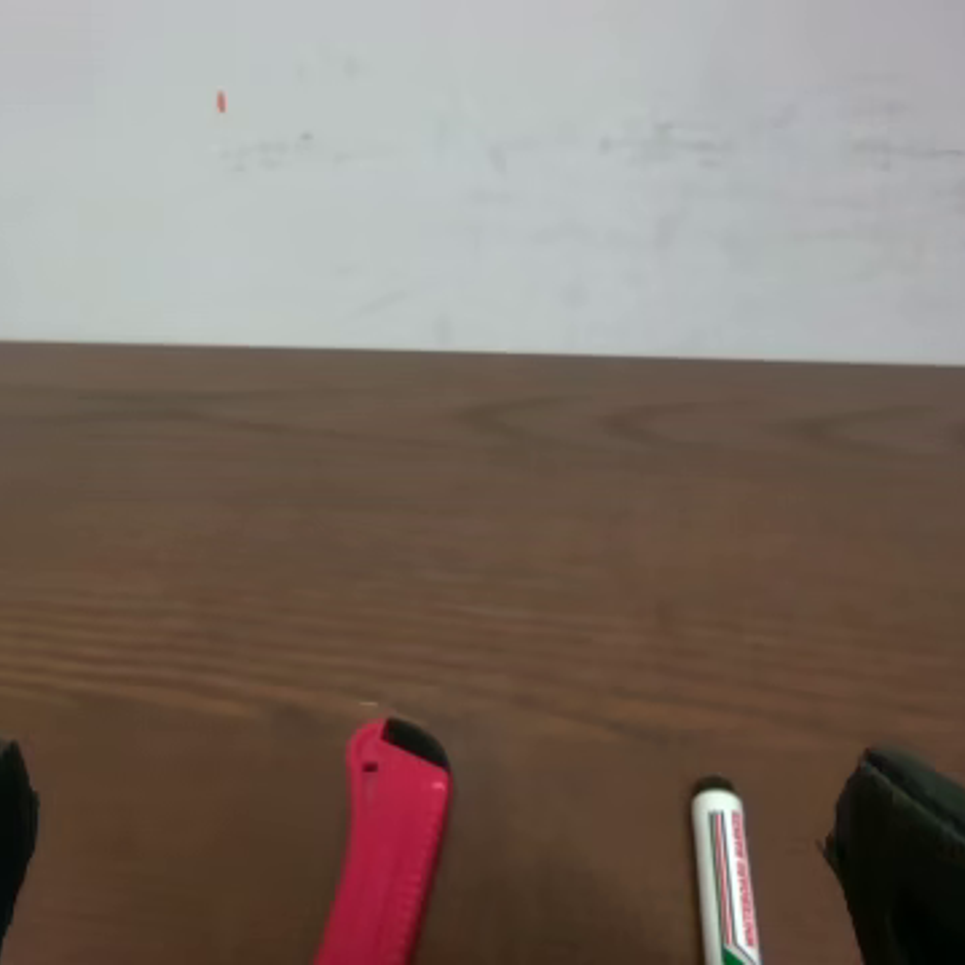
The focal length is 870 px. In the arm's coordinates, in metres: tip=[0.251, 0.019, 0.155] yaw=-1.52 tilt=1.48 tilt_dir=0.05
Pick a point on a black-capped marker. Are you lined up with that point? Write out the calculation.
Black-capped marker: at (719, 872)
Spot straight below the gripper: below the image
Gap right in the image ≈ 0.087 m
Gap up in the image ≈ 0.098 m
Image right, in the arm's axes = (cos(yaw), sin(yaw)) = (cos(-1.52), sin(-1.52)) = (0.051, -0.999)
Image up, in the arm's axes = (-sin(yaw), cos(yaw)) = (0.999, 0.051)
Move = gap right · image right + gap up · image up = 0.087 · (0.051, -0.999) + 0.098 · (0.999, 0.051) = (0.102, -0.082) m
New position = tip + move = (0.251, 0.019) + (0.102, -0.082) = (0.353, -0.063) m
Distance to move = √(0.102² + (-0.082)²) = 0.131 m
Lined up (within 0.02 m)? 0.131 ≥ 0.02, so no
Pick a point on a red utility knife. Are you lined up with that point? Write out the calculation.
Red utility knife: at (387, 859)
Spot straight below the gripper: below the image
Gap right in the image ≈ -0.012 m
Gap up in the image ≈ 0.105 m
Image right, in the arm's axes = (cos(yaw), sin(yaw)) = (cos(-1.52), sin(-1.52)) = (0.051, -0.999)
Image up, in the arm's axes = (-sin(yaw), cos(yaw)) = (0.999, 0.051)
Move = gap right · image right + gap up · image up = -0.012 · (0.051, -0.999) + 0.105 · (0.999, 0.051) = (0.104, 0.017) m
New position = tip + move = (0.251, 0.019) + (0.104, 0.017) = (0.355, 0.036) m
Distance to move = √(0.104² + 0.017²) = 0.105 m
Lined up (within 0.02 m)? 0.105 ≥ 0.02, so no
